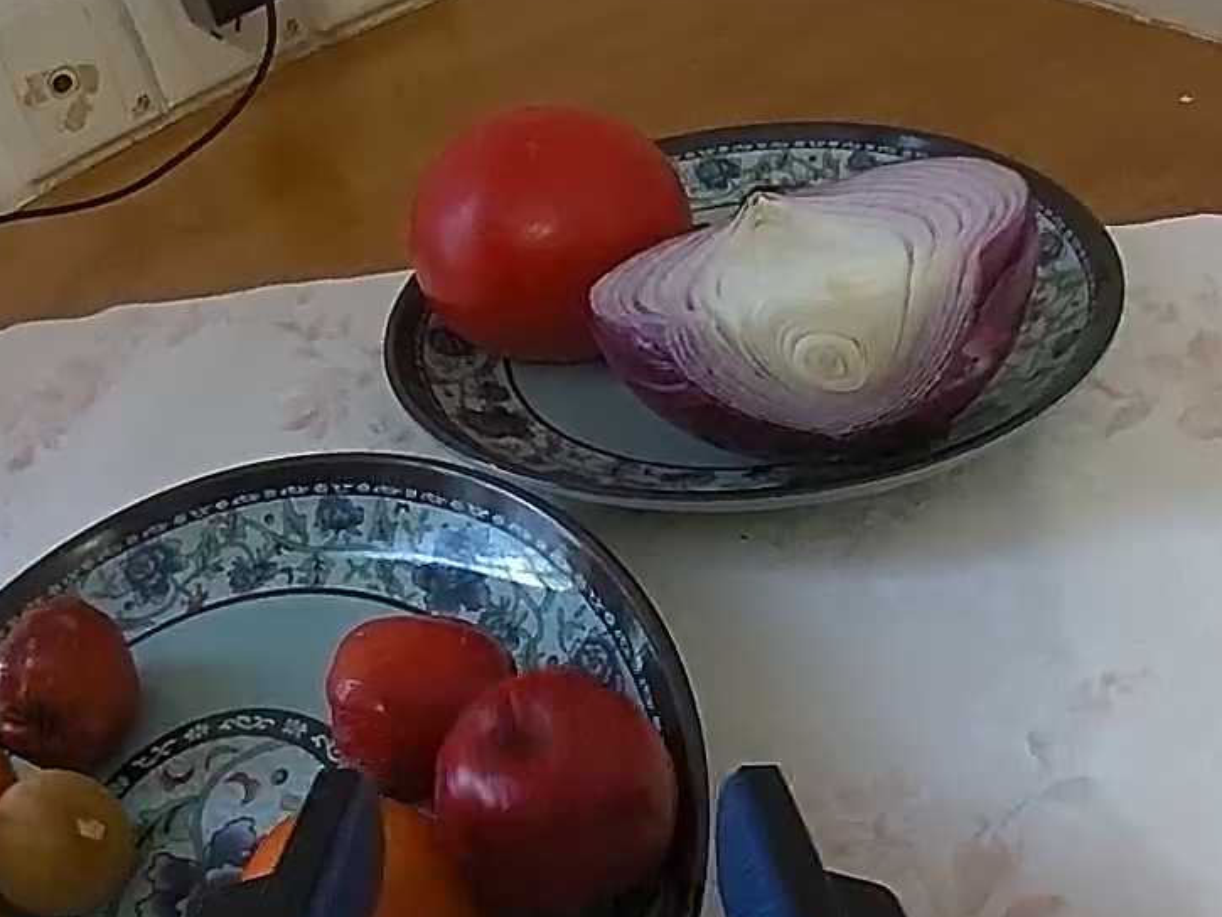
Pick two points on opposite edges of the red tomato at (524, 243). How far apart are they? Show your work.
True span ~ 6.0 cm
Opposite edges: (458, 333), (614, 121)
Span in the image = sqrt((614 - 458)**2 + (333 - 121)**2) = 263 px
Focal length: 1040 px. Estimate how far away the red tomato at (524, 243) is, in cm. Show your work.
Depth = focal length * true span / span in the image = 1040 * 6.0 / 263 = 23.7 cm
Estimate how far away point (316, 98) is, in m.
0.472
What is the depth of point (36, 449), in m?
0.290
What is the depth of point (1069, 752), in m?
0.148
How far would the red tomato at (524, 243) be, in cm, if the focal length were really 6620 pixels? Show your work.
Depth = focal length * true span / span in the image = 6620 * 6.0 / 263 = 151.0 cm
